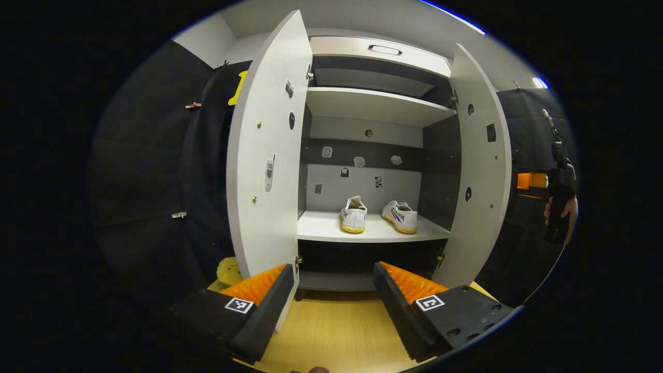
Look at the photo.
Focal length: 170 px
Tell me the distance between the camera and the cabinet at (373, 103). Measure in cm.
45.7 cm
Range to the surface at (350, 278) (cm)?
46.0 cm
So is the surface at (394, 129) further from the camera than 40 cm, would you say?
Yes
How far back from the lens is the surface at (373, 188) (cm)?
66.8 cm
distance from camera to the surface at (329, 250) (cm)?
65.5 cm
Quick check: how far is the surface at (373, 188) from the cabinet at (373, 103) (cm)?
37.9 cm
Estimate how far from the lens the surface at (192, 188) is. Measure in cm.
73.4 cm
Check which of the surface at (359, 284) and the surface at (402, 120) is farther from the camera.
The surface at (402, 120)
